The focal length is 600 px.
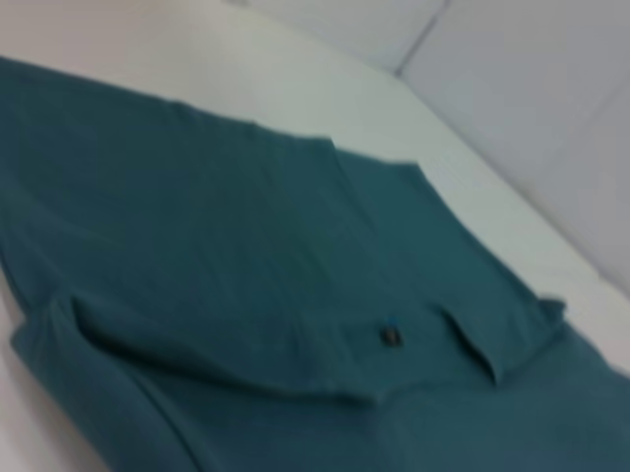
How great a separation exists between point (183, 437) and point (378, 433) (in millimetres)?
109

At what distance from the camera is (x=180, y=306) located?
326 mm

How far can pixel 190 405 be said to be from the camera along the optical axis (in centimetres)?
27.9

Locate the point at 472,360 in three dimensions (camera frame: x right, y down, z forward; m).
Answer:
(0.127, 0.093, 0.465)

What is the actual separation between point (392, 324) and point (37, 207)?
250mm

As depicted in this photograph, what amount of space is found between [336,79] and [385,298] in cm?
55.9

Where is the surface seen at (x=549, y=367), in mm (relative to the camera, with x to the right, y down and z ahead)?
(207, 110, 520)

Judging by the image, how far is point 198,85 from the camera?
0.617 meters

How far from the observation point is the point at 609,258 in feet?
2.936

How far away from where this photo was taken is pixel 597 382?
0.538 m

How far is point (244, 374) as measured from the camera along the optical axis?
0.981 ft

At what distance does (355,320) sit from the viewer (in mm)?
419

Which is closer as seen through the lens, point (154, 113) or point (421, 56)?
point (154, 113)

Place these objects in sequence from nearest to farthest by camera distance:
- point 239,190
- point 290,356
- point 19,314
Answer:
point 19,314
point 290,356
point 239,190

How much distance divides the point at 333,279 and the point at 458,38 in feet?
2.730

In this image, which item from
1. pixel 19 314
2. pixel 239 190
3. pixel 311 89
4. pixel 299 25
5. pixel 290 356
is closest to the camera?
pixel 19 314

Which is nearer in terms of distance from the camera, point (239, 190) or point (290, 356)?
point (290, 356)

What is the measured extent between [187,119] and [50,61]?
11.6cm

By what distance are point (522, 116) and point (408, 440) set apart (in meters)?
0.823

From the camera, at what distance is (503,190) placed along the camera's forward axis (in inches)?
38.21

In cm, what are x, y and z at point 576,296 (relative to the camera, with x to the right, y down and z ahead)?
(32.9, 7.0, 74.4)

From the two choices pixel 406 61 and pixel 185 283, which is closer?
pixel 185 283

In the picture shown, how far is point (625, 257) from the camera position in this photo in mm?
879
